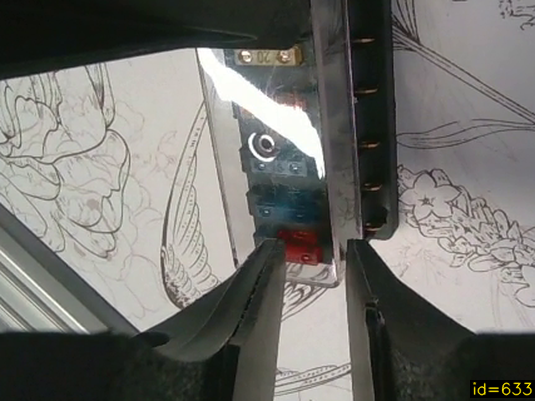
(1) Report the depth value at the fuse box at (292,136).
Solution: It's 14 cm away.
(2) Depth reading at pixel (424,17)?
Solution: Estimated at 14 cm.
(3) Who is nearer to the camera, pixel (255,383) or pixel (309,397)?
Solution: That would be pixel (255,383).
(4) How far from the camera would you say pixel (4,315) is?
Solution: I'd say 34 cm.
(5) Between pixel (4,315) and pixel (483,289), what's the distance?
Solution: Best guess: 30 cm.
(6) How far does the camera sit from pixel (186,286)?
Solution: 25 cm.
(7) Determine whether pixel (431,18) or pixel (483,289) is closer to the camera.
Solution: Pixel (431,18) is closest.
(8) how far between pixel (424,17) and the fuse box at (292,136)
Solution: My estimate is 6 cm.
